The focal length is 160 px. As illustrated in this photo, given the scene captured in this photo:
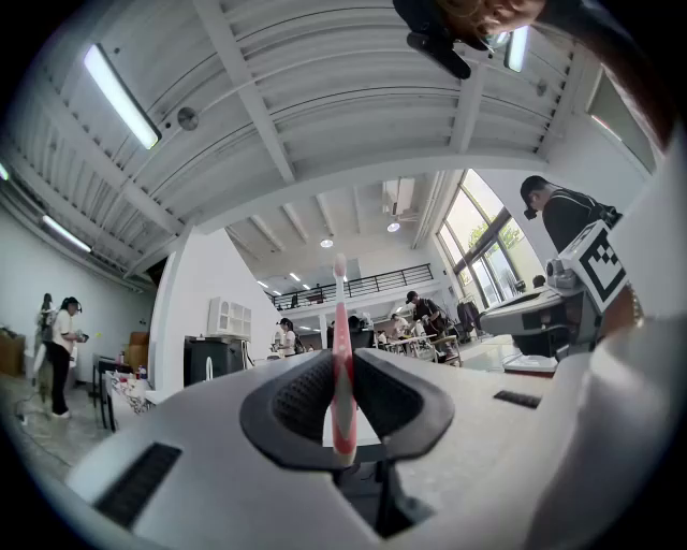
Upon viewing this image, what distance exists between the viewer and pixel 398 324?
502.1cm

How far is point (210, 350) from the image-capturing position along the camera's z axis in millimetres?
1322

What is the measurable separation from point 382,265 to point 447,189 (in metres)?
4.156

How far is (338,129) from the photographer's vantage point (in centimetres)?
123.9

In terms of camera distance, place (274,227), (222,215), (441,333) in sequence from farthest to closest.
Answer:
1. (274,227)
2. (441,333)
3. (222,215)

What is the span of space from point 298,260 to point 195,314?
5833 mm

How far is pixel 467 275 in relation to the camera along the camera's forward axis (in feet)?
15.708

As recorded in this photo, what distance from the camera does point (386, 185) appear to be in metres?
4.755

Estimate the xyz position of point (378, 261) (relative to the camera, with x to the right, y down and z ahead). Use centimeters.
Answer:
(189.4, -47.7, 747.9)

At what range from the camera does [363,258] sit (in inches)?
300.62

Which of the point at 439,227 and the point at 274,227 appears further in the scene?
the point at 274,227

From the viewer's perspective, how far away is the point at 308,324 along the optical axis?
24.370ft

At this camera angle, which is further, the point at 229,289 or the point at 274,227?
the point at 274,227

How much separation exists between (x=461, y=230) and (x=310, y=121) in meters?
5.733

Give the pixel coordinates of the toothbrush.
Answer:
(341, 364)

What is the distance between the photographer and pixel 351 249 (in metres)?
7.799

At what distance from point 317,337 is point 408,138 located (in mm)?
7973

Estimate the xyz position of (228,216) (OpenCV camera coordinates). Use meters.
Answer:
(-1.309, -0.657, 1.650)
